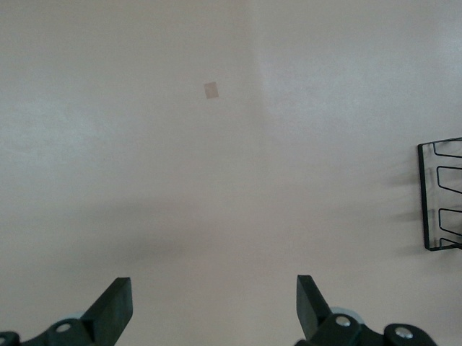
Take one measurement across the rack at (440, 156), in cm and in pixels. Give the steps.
Real size ≈ 22.8 cm
Opposite edges: (439, 141), (446, 249)
Apparent size = √((446 − 439)² + (249 − 141)²) = 108 px
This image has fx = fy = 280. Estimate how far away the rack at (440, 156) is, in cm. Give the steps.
Depth = focal length × real size ÷ apparent size = 280 × 22.8 ÷ 108 = 59.1 cm
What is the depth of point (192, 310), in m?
0.60
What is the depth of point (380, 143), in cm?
56.2
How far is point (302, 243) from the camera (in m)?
0.58
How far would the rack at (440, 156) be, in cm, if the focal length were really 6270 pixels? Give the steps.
Depth = focal length × real size ÷ apparent size = 6270 × 22.8 ÷ 108 = 1323.7 cm
